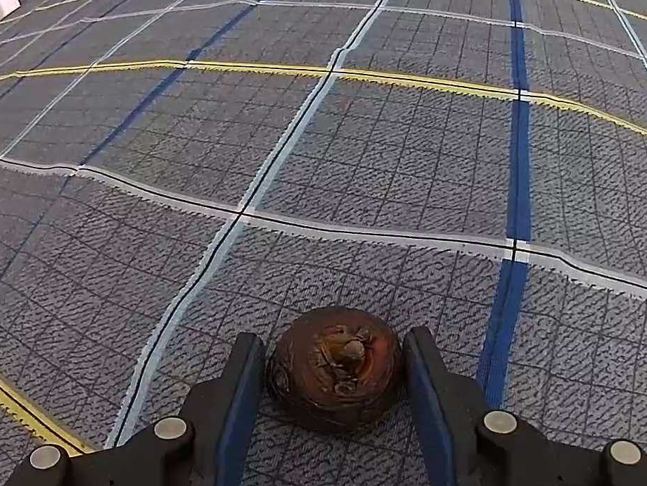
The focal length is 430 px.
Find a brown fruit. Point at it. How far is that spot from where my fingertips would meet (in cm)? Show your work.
Where the fingertips would meet: at (334, 352), depth ≈ 12.9 cm
Brown fruit: at (335, 366), depth ≈ 10.8 cm
Forward = object depth − fingertip depth = 10.8 − 12.9 = -2.1 cm
Right of the fingertips ≈ 0.0 cm
Down from the fingertips ≈ -0.2 cm
Total distance = √(forward² + right² + down²) = √((-2.1)² + 0.0² + (-0.2)²) = 2.1 cm
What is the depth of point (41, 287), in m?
0.155
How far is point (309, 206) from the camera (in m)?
0.168
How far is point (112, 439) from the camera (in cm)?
11.4
